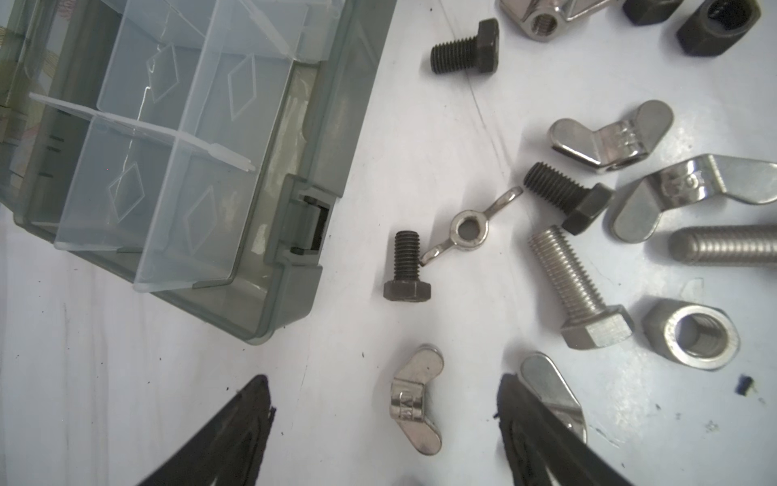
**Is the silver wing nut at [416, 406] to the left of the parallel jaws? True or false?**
false

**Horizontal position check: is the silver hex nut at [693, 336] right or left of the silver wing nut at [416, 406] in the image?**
right

